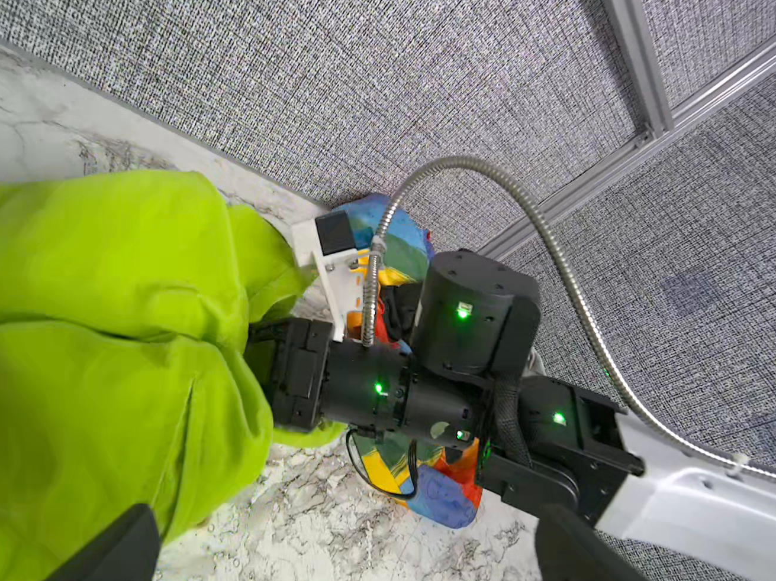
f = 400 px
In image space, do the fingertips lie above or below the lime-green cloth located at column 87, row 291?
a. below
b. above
a.
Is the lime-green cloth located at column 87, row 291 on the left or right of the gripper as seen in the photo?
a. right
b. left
b.
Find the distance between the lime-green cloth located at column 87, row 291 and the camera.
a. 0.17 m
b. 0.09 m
a.
